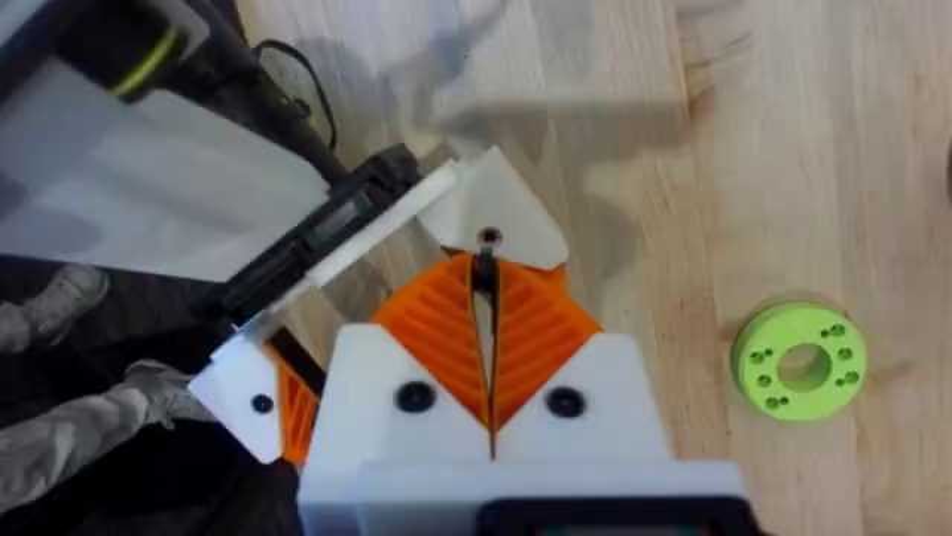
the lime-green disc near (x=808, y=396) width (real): 9.0 cm
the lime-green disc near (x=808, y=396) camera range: 39.2 cm
